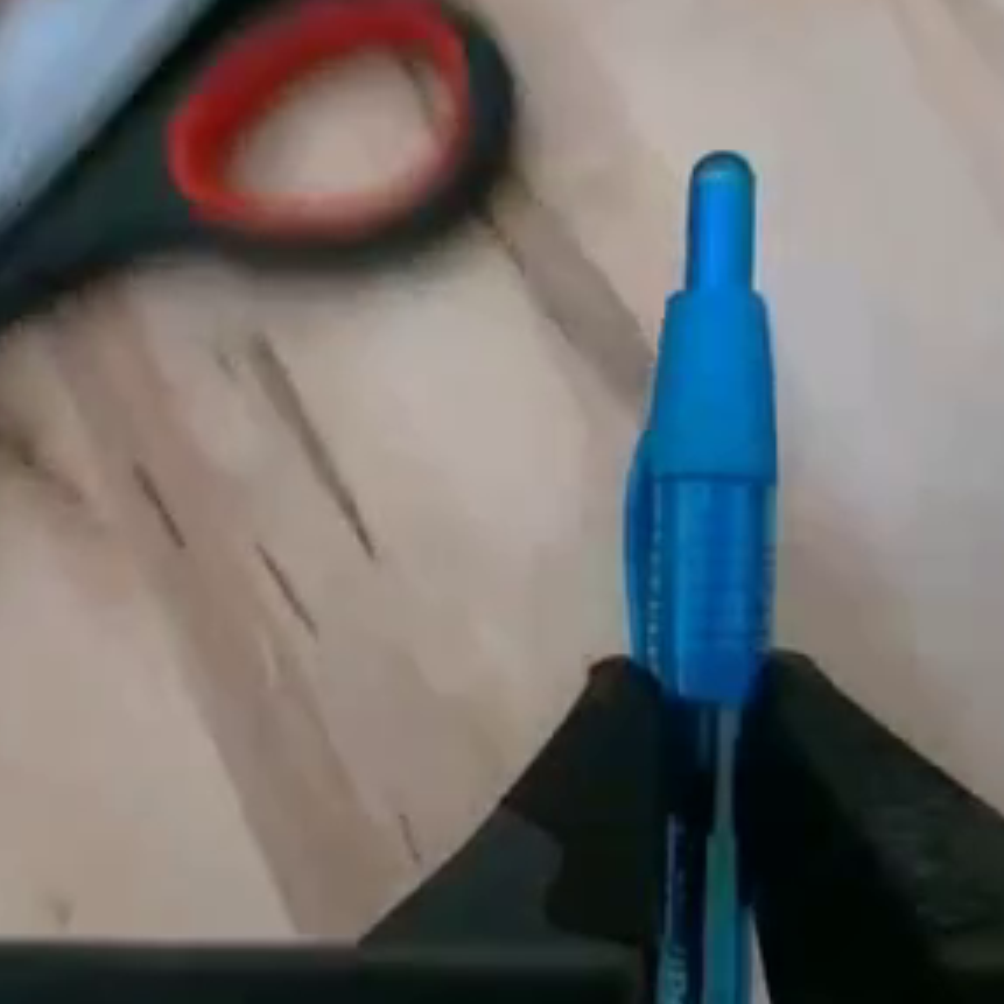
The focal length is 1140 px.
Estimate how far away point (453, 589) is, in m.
0.148
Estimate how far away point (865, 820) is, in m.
0.072
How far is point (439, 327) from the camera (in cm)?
15.1
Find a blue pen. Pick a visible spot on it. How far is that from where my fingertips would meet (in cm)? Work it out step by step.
Where the fingertips would meet: pixel (698, 700), depth ≈ 10.9 cm
Blue pen: pixel (701, 481), depth ≈ 10.0 cm
Forward = object depth − fingertip depth = 10.0 − 10.9 = -0.9 cm
Right of the fingertips ≈ -0.1 cm
Down from the fingertips ≈ -2.1 cm
Distance = √(forward² + right² + down²) = √((-0.9)² + (-0.1)² + (-2.1)²) = 2.3 cm
